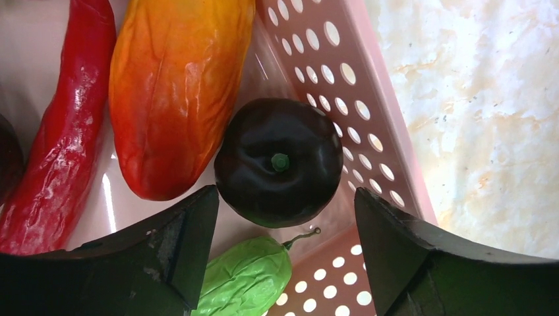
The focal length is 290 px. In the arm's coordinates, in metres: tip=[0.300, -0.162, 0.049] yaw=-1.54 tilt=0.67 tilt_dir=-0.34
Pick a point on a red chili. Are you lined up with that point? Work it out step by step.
Red chili: at (55, 137)
Spot straight below the gripper: (284, 194)
Error right in the image: about -0.099 m
Error up in the image: about 0.034 m
Image right, in the arm's axes = (cos(yaw), sin(yaw)) = (cos(-1.54), sin(-1.54)) = (0.031, -1.000)
Image up, in the arm's axes = (-sin(yaw), cos(yaw)) = (1.000, 0.031)
Move = error right * image right + error up * image up = -0.099 * (0.031, -1.000) + 0.034 * (1.000, 0.031) = (0.031, 0.100) m
Goal = tip + move = (0.300, -0.162) + (0.031, 0.100) = (0.331, -0.062) m
Distance to move = sqrt(0.031^2 + 0.100^2) = 0.105 m
Lined up (within 0.02 m)? 0.105 >= 0.02, so no
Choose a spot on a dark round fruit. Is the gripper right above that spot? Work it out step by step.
Dark round fruit: at (279, 161)
Spot straight below the gripper: (284, 194)
Error right in the image: about -0.008 m
Error up in the image: about 0.025 m
Image right, in the arm's axes = (cos(yaw), sin(yaw)) = (cos(-1.54), sin(-1.54)) = (0.031, -1.000)
Image up, in the arm's axes = (-sin(yaw), cos(yaw)) = (1.000, 0.031)
Move = error right * image right + error up * image up = -0.008 * (0.031, -1.000) + 0.025 * (1.000, 0.031) = (0.025, 0.009) m
Goal = tip + move = (0.300, -0.162) + (0.025, 0.009) = (0.325, -0.153) m
Distance to move = sqrt(0.025^2 + 0.009^2) = 0.027 m
Lined up (within 0.02 m)? 0.027 >= 0.02, so no
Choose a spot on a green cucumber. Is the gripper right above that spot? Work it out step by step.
Green cucumber: at (245, 278)
Spot straight below the gripper: (284, 194)
Error right in the image: about -0.022 m
Error up in the image: about -0.043 m
Image right, in the arm's axes = (cos(yaw), sin(yaw)) = (cos(-1.54), sin(-1.54)) = (0.031, -1.000)
Image up, in the arm's axes = (-sin(yaw), cos(yaw)) = (1.000, 0.031)
Move = error right * image right + error up * image up = -0.022 * (0.031, -1.000) + (-0.043) * (1.000, 0.031) = (-0.044, 0.021) m
Goal = tip + move = (0.300, -0.162) + (-0.044, 0.021) = (0.256, -0.141) m
Distance to move = sqrt((-0.044)^2 + 0.021^2) = 0.049 m
Lined up (within 0.02 m)? 0.049 >= 0.02, so no
